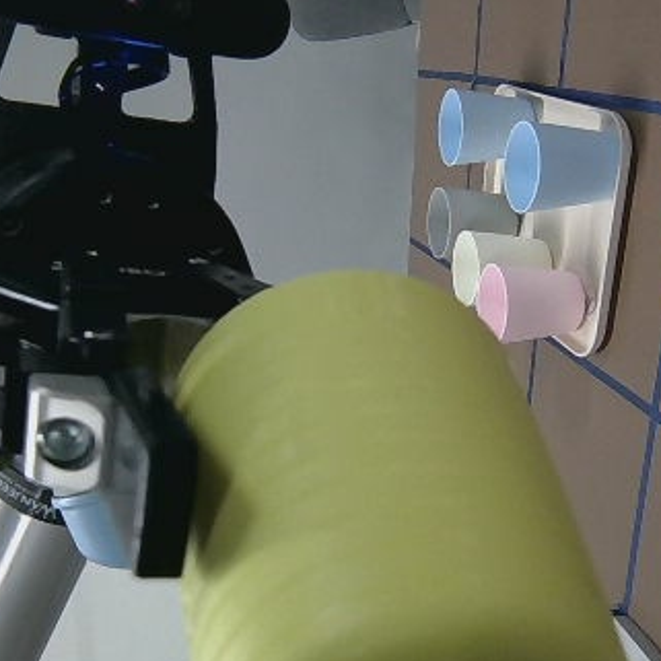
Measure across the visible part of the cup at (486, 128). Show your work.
Actual span ≈ 6.5 cm
Endpoints: (486, 93), (486, 159)
Span in pixels = 159 − 93 = 66 px
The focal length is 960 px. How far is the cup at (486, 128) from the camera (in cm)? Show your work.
Distance = focal length × actual span / span in pixels = 960 × 6.5 / 66 = 94.5 cm
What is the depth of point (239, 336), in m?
0.17
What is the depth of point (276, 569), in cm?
12.7
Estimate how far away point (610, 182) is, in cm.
80.4
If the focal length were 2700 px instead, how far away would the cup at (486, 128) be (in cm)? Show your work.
Distance = focal length × actual span / span in pixels = 2700 × 6.5 / 66 = 265.9 cm
